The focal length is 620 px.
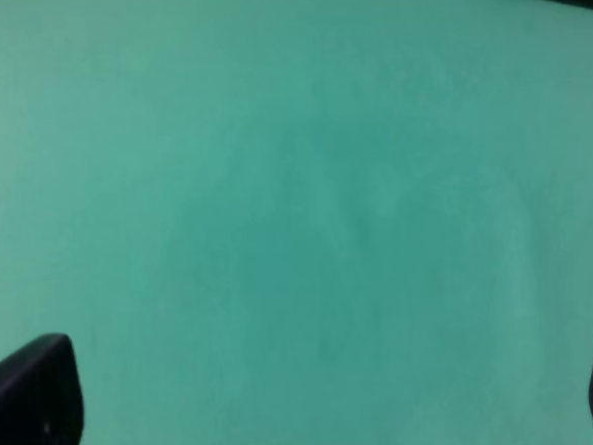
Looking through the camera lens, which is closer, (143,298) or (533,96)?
(143,298)

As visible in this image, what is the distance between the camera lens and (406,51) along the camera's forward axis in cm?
52.5

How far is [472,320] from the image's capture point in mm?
374

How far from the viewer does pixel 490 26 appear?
1.805 feet

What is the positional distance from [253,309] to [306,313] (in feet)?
0.105

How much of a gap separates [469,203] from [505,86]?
13.1 cm

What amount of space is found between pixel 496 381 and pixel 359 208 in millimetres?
140

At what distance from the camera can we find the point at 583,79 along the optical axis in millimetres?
510

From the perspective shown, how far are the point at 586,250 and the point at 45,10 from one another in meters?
0.468

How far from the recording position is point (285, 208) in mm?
421

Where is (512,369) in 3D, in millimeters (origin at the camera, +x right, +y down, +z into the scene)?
(123, 84, 356)

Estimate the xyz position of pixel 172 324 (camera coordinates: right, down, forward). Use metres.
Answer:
(-0.073, 0.060, 0.367)

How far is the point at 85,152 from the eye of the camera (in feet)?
1.461

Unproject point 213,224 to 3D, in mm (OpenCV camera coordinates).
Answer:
(-55, 1, 411)

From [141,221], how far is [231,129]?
10.2 centimetres

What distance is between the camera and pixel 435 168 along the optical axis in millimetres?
447

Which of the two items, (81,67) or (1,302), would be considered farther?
(81,67)

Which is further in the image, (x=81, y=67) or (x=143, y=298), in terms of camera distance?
(x=81, y=67)

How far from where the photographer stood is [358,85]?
498 mm

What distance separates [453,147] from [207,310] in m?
0.219

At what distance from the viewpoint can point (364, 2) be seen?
563 millimetres
